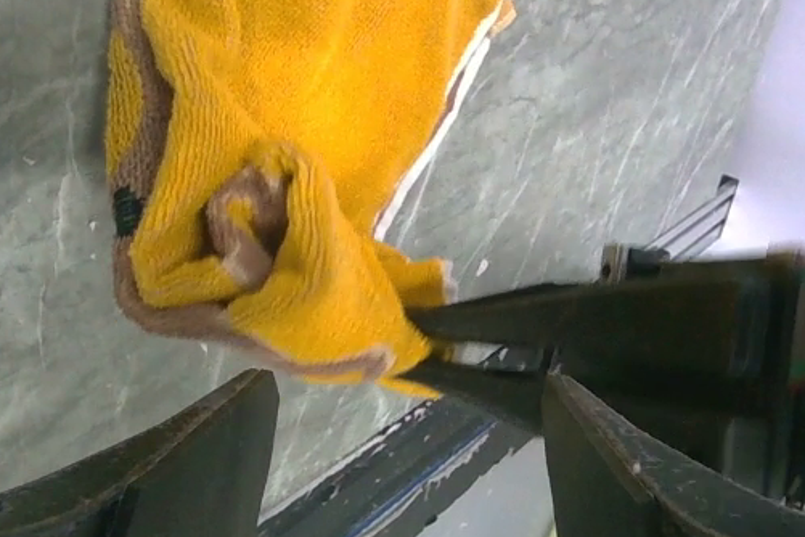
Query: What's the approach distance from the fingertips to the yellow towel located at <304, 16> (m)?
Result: Something like 0.103 meters.
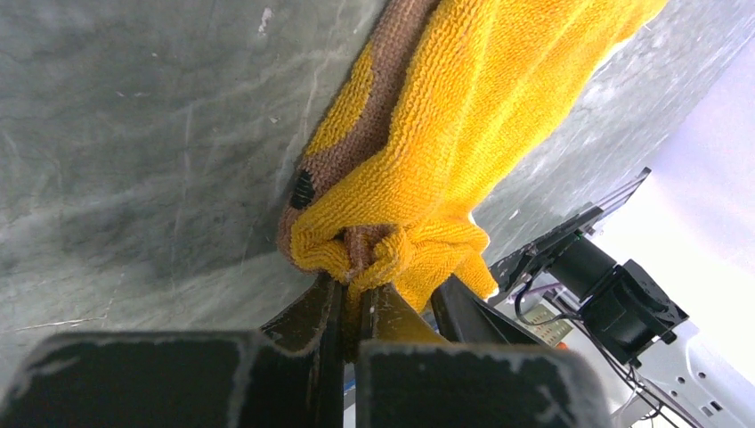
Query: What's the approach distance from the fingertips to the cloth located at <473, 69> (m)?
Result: Something like 0.025 meters.
